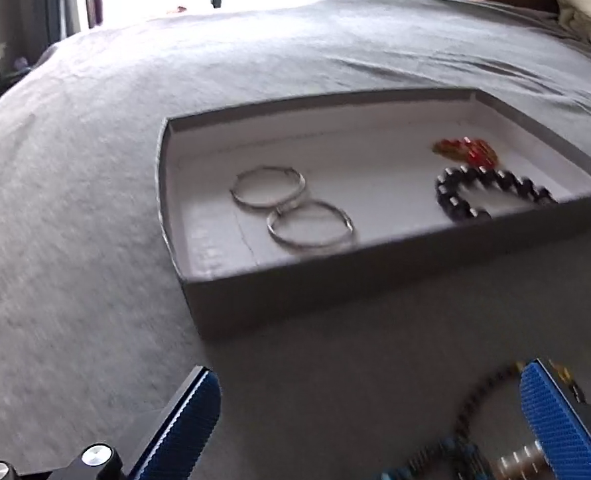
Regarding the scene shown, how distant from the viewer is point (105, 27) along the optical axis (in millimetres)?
847

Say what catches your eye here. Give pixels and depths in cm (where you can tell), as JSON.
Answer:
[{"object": "black bead bracelet", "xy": [479, 192]}, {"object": "shallow grey tray", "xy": [373, 278], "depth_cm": 18.3}]

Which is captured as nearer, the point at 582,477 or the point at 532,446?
the point at 582,477

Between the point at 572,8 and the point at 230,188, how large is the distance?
1.27 meters

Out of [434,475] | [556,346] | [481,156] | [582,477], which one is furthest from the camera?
[481,156]

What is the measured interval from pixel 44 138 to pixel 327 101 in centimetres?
30.7

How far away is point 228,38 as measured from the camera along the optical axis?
25.75 inches

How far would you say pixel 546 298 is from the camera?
0.615ft

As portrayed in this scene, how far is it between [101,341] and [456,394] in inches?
6.37

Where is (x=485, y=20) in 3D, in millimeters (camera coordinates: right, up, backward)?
(471, 592, -883)

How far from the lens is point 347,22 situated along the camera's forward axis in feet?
2.51

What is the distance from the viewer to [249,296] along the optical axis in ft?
0.54

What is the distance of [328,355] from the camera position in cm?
16.9

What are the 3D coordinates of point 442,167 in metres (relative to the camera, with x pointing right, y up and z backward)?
(0.112, 0.057, -0.297)

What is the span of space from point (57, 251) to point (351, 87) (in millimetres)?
353

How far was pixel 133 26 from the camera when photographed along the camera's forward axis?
0.81 metres

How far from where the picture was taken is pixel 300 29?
2.291 ft

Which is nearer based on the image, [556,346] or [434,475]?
[434,475]
